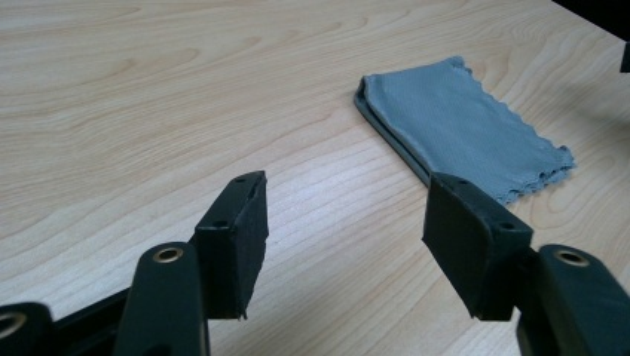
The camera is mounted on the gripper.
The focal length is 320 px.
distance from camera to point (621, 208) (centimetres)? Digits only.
21.5
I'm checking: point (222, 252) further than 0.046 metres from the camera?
yes
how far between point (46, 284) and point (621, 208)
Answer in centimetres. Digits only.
32.2
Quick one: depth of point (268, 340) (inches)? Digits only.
4.9
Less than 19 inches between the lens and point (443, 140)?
yes
